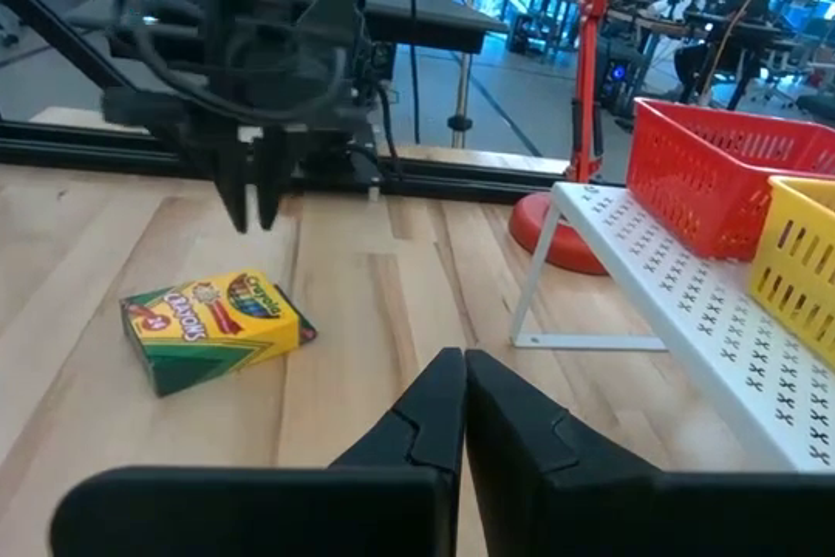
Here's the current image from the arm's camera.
How much is the width of the yellow-and-green crayon box in mm? Roughly is fine. Answer: Roughly 99 mm
Please give distance of the yellow basket @ column 834, row 277 from the yellow-and-green crayon box @ column 207, row 325. Measure in mm. Roughly is fine. Answer: Roughly 336 mm
Which of the yellow basket and the yellow-and-green crayon box is at the greater distance from the camera? Answer: The yellow-and-green crayon box
